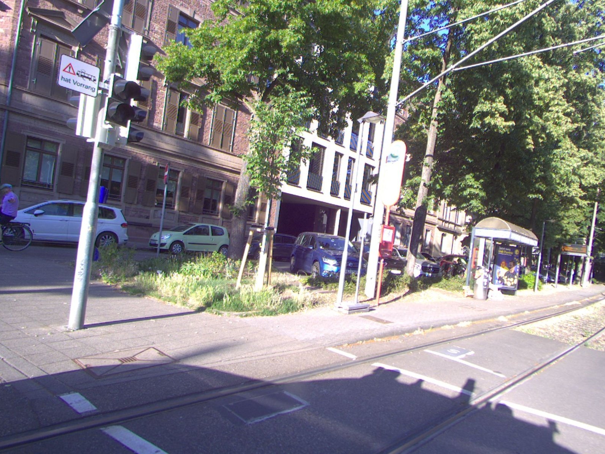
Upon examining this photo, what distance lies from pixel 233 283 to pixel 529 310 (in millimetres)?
9939

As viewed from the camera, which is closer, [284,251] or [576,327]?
[576,327]

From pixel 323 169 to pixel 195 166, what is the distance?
1034cm

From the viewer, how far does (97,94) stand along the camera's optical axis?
15.1 feet

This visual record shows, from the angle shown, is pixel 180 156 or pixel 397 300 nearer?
pixel 397 300

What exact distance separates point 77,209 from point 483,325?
1356 cm

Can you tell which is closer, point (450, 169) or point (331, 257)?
point (331, 257)

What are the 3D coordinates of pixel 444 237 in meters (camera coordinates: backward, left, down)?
(-44.31, -17.30, 1.22)

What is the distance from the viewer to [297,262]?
1439 cm

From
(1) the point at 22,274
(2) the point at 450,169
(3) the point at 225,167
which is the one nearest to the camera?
(1) the point at 22,274

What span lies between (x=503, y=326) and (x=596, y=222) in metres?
43.7

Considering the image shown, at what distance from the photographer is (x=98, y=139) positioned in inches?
186

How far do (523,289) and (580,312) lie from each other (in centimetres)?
496

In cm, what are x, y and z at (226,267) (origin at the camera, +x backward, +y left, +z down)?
(-1101, 220, 114)

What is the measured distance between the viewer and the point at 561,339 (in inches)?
333

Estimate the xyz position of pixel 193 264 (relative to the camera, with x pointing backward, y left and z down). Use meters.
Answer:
(-9.16, 2.62, 0.87)

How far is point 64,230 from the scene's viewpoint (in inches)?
527

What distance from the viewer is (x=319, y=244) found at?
41.5 ft

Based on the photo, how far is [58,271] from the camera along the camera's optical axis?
8.20m

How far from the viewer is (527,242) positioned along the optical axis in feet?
47.4

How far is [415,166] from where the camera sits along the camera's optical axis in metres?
16.9

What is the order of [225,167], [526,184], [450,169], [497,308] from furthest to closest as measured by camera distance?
[225,167]
[450,169]
[526,184]
[497,308]

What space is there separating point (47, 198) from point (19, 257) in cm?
476
